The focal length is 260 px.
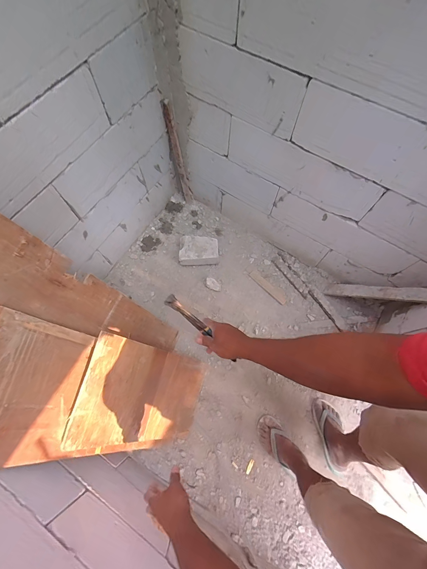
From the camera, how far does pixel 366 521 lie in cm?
56.8

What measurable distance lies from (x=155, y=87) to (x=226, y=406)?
1.337 metres

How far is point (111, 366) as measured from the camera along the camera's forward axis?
30.26 inches

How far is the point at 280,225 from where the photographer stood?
4.244 feet

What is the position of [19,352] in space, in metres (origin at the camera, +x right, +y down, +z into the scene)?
(-0.457, 0.160, 0.619)

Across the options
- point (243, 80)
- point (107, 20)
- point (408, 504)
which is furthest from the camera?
point (408, 504)

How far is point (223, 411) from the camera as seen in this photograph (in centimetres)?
115.3

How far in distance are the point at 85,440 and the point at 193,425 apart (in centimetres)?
51.1

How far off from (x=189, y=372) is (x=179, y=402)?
0.401 ft

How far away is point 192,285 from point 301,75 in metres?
0.932

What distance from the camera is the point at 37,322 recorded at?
659 millimetres

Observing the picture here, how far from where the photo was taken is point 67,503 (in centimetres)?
60.8

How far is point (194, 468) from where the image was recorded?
1.066 meters

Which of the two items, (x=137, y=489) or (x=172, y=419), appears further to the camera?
(x=172, y=419)

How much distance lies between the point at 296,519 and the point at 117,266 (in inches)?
53.44

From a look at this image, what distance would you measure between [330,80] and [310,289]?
88.5 centimetres

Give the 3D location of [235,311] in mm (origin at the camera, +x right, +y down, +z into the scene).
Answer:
(113, 136, 1327)

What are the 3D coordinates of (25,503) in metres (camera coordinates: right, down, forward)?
(-0.385, 0.448, 0.538)

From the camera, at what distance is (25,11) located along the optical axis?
0.591 meters

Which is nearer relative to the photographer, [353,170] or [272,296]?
[353,170]

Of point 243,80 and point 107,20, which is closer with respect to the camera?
point 107,20

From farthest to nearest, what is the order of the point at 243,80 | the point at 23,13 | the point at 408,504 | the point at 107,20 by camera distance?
the point at 408,504 > the point at 243,80 > the point at 107,20 > the point at 23,13

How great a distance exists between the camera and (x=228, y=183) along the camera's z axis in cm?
126.3
